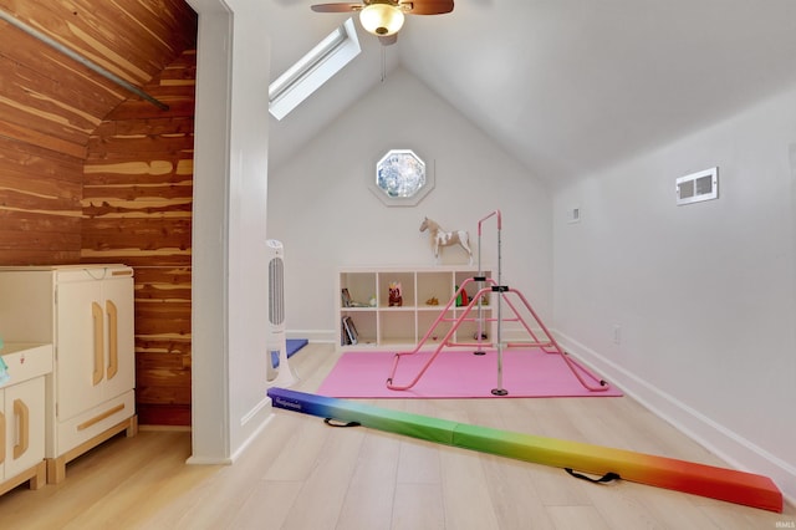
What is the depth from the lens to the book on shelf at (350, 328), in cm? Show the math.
Edge pixels: (349, 316), (349, 345)
Physical size parallel to the image plane ≈ 29.3 cm
Apparent size = 345 − 316 = 29 px
Focal length ≈ 430 px
Depth = focal length × physical size ÷ apparent size = 430 × 29.3 ÷ 29 = 434.4 cm
